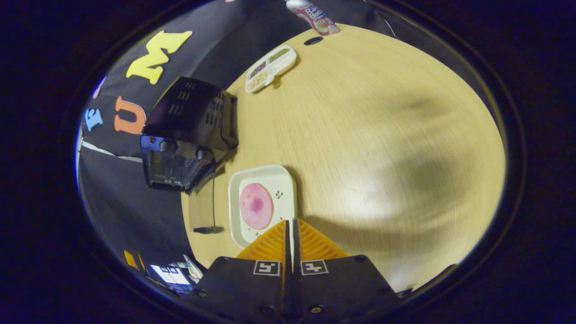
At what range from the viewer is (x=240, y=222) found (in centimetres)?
22.2

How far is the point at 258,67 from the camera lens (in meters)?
0.288

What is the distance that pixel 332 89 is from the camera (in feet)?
0.534

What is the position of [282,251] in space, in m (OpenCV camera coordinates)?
(-0.004, 0.071, 0.088)

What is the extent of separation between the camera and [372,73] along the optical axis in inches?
4.98

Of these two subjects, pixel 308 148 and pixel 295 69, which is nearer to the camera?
pixel 308 148

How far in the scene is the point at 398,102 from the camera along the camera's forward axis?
10.8 centimetres

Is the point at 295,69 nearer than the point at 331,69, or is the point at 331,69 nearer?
the point at 331,69

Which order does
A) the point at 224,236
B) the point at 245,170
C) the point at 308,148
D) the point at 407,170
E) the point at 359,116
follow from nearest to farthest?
the point at 407,170 → the point at 359,116 → the point at 308,148 → the point at 245,170 → the point at 224,236

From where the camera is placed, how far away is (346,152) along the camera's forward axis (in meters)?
0.142

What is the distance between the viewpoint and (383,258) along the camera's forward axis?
0.295 ft

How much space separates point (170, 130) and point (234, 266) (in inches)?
9.16

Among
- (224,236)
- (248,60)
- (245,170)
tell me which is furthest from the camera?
(248,60)

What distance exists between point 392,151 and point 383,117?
0.139 feet

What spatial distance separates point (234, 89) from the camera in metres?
0.380

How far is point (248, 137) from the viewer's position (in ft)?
0.853

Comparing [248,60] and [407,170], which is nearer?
[407,170]

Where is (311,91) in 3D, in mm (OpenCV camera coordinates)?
(33, -122, 184)

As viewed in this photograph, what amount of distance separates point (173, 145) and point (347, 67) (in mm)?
299

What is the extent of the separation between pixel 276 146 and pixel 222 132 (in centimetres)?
12.7

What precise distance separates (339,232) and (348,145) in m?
0.104

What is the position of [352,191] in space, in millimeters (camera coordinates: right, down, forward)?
(63, 29, 130)

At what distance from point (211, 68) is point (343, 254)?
712 mm
